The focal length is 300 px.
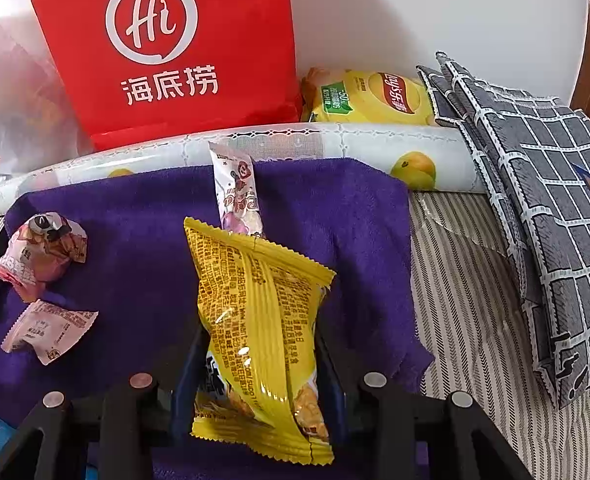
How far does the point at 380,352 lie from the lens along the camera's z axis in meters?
0.129

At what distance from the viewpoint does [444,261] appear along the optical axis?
0.206m

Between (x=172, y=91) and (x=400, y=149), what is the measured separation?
7.86 inches

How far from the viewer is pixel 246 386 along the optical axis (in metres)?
0.077

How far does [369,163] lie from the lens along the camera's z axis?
0.728 ft

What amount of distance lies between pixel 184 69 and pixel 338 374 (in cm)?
24.6

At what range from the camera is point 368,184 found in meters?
0.206

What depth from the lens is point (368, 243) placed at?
6.97 inches

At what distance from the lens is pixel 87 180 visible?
0.728 ft

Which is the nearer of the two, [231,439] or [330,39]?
[231,439]

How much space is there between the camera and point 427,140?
22.6cm

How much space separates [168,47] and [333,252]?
0.207 meters

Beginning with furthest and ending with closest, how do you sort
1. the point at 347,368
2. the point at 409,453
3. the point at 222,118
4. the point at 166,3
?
the point at 222,118 → the point at 166,3 → the point at 347,368 → the point at 409,453

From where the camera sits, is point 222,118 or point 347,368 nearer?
point 347,368

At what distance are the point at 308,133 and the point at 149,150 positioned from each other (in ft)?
0.430

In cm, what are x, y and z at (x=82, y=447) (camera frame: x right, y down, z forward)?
(-5.7, 5.8, 5.3)

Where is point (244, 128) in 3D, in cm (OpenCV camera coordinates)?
(-4.0, -9.1, 23.1)

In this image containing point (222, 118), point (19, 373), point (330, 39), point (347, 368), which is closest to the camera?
point (347, 368)

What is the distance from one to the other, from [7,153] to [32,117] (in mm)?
53

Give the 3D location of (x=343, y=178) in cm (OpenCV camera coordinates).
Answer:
(3.6, -4.4, 21.3)

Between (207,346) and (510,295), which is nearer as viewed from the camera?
(207,346)

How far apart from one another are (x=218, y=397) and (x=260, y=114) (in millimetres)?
226

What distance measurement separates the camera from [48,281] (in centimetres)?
16.4
